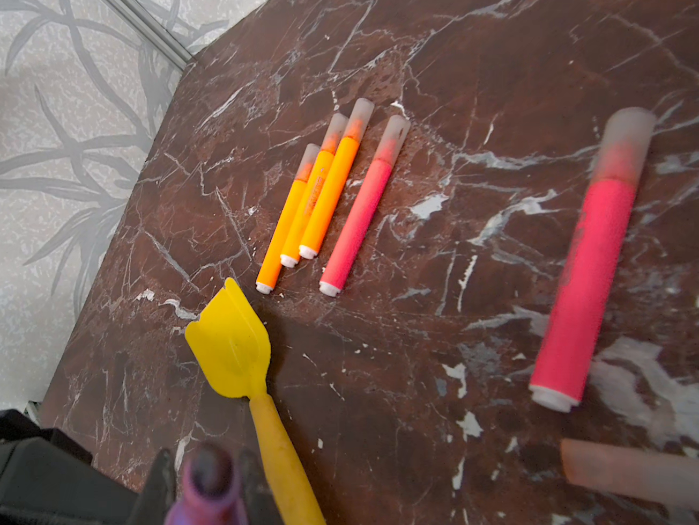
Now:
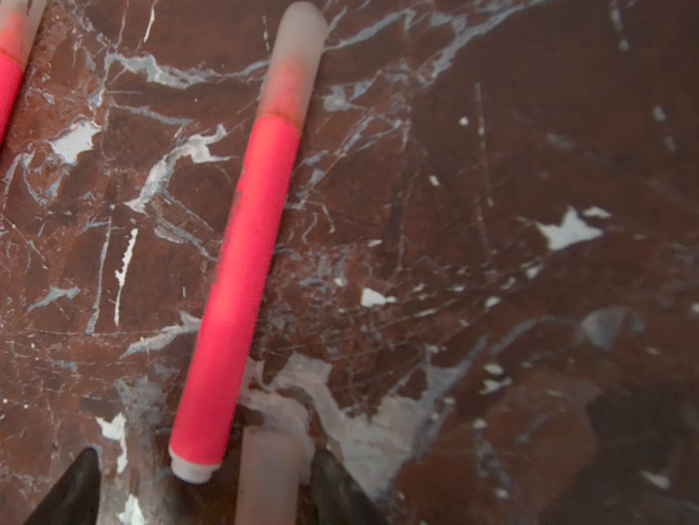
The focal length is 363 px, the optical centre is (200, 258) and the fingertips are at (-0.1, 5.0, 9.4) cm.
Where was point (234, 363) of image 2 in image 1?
[588, 332]
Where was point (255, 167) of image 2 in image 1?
[595, 212]
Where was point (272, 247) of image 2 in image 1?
[614, 261]
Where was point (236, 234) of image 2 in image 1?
[582, 252]
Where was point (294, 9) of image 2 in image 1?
[622, 112]
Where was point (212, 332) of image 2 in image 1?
[567, 311]
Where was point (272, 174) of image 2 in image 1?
[612, 215]
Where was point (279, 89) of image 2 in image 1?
[613, 162]
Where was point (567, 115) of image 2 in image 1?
out of view
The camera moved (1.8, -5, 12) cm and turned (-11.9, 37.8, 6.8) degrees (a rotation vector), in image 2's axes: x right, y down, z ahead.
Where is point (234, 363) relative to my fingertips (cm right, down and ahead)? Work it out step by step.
Match in image 1: (588, 332)
Lens distortion: small
Without the rotation = (588, 332) rotated by (11.9, -37.8, -6.8) degrees = (257, 222)
Parallax in y = 222 − 363 = -141 px
Pixels from centre = 222 − 258 = -36 px
Depth = (focal length × move down − pixels from centre × move ahead) / parallax = (363 × (-5) − (-36) × 12) / (-141) = (-1815 − (-432)) / (-141) = -1383 / (-141) = 9.8 cm
Right of the camera ≈ 0.9 cm
Down from the camera ≈ 2.7 cm
Offset = (right, down, depth) − fingertips = (0.9, 2.7, 9.8) − (-0.1, 5.0, 9.4) = (1.0, -2.3, 0.4) cm
Between the fingers? no
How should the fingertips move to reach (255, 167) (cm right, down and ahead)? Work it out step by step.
Match in image 1: (595, 212)
Lens distortion: small, but non-square pixels can throw off triangulation
Depth ≈ 10.7 cm
Right of the camera ≈ 1.6 cm
Down from the camera ≈ -2.5 cm
Offset = (right, down, depth) − fingertips = (1.6, -2.5, 10.7) − (-0.1, 5.0, 9.4) = (1.7, -7.5, 1.3) cm
Between the fingers? no
